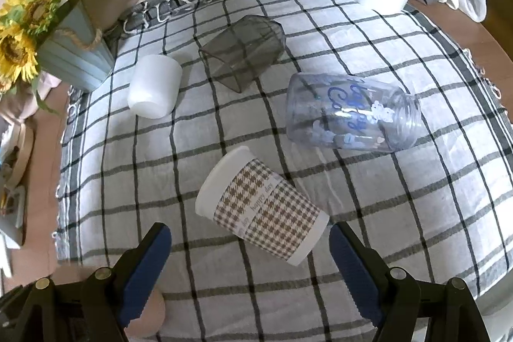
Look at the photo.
> Suppose the smoky grey cup at pixel 242,51 stays put and the white cup at pixel 154,86 is blown away from it. Would the white cup at pixel 154,86 drift to the right in the photo?
no
> In standard image pixel coordinates, would the check x(the smoky grey cup at pixel 242,51) < x(the white cup at pixel 154,86) pass?
no
> With y growing downward, would a filter keeping objects whose y is greater than the y of the houndstooth paper cup at pixel 261,204 keep the smoky grey cup at pixel 242,51?
no
> After a quarter turn clockwise of the image, which of the smoky grey cup at pixel 242,51 or the houndstooth paper cup at pixel 261,204 lies closer to the right edge?
the smoky grey cup
> Would it be correct to say the houndstooth paper cup at pixel 261,204 sits farther from the lens than the white cup at pixel 154,86?
no
